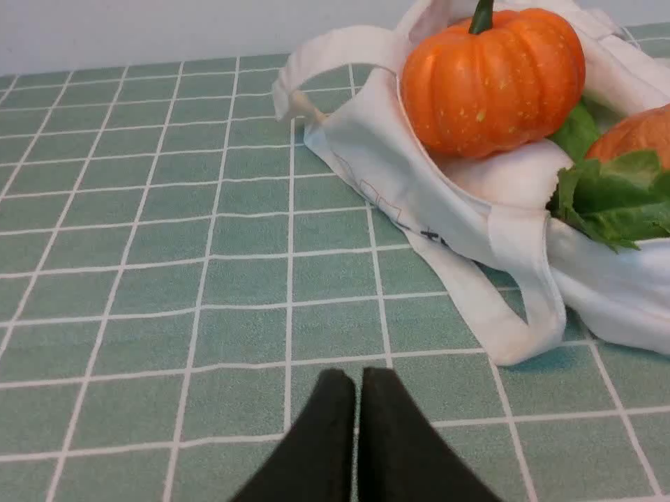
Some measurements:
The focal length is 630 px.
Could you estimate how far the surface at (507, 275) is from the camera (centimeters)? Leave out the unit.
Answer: 32.8
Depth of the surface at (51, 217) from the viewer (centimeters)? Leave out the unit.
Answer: 38.8
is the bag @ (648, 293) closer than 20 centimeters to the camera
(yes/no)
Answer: no
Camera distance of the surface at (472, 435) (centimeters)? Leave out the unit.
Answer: 26.3
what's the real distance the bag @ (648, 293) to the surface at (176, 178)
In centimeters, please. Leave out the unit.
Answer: 28.7
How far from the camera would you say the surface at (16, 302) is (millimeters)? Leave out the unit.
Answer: 335
